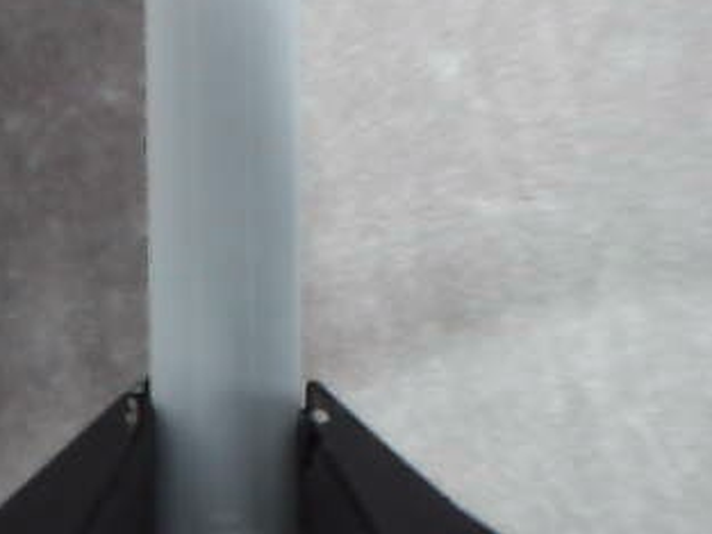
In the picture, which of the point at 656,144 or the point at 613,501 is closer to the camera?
the point at 613,501

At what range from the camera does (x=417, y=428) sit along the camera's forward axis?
22.9 cm

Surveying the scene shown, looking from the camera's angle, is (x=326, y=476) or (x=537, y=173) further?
(x=537, y=173)

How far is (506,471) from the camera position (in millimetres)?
234

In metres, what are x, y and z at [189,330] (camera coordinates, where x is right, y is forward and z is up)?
(-0.019, 0.115, -0.007)

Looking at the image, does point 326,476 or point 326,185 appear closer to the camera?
point 326,476

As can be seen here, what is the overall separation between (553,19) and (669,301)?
2.93 inches

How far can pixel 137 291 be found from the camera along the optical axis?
0.213 m

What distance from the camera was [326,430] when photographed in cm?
11.5

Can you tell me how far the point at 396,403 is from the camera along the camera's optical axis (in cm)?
22.8

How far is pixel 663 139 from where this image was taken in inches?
10.50

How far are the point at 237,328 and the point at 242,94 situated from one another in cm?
2.6

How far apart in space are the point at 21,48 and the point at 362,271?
0.089 metres

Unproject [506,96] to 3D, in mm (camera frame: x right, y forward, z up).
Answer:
(36, 254, 41)

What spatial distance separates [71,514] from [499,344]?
0.514 ft

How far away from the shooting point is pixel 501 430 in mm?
236

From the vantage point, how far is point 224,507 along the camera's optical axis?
0.117 m

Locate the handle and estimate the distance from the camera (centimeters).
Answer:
(221, 235), 11.3 centimeters
